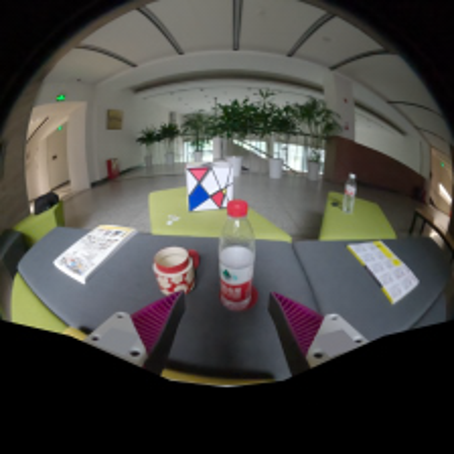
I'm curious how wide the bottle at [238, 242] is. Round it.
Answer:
Approximately 2 inches.
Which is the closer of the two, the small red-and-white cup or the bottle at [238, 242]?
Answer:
The bottle, it seems.
